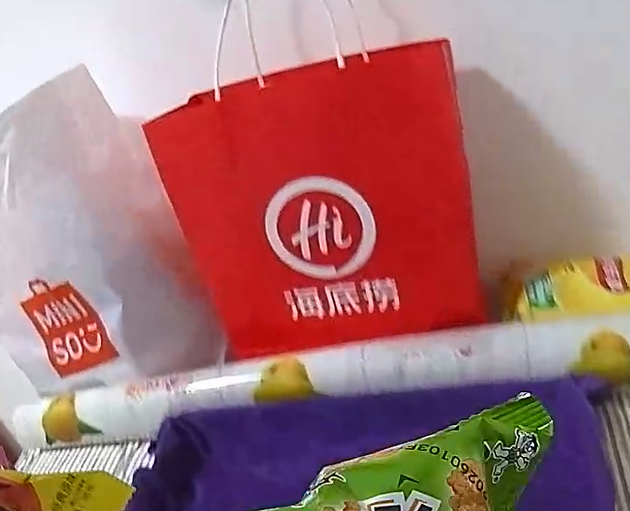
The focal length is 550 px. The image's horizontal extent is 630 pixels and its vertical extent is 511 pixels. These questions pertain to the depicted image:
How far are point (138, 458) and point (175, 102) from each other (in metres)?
0.34

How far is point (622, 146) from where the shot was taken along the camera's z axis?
0.46 m

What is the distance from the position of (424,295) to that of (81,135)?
31.6 centimetres

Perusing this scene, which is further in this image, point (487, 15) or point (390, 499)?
point (487, 15)

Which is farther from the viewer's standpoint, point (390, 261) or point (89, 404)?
point (89, 404)

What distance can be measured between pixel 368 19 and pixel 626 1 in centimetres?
22.9

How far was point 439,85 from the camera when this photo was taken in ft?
1.16

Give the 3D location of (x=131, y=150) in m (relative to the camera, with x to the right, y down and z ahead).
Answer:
(-0.166, -0.102, 0.473)

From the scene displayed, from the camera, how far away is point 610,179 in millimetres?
470

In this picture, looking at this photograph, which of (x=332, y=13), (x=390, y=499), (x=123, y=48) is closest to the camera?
(x=390, y=499)

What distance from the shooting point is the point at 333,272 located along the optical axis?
434 mm

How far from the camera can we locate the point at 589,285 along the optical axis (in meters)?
0.44

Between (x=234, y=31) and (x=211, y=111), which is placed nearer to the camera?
(x=211, y=111)

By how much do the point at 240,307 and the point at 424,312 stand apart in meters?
0.16

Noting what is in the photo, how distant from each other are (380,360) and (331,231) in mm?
105

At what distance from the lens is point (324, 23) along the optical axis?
0.47m

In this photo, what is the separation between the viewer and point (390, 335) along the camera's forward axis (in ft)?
1.47

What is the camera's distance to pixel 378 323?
0.45 metres

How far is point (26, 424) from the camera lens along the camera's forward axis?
506 mm

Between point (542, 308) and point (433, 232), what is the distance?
124 millimetres

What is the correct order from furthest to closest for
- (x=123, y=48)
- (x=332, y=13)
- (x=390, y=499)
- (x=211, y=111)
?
(x=123, y=48) → (x=332, y=13) → (x=211, y=111) → (x=390, y=499)

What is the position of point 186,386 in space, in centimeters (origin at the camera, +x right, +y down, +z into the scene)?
(-11.1, 10.6, 44.8)

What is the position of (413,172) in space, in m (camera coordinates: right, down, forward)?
(0.067, -0.061, 0.383)
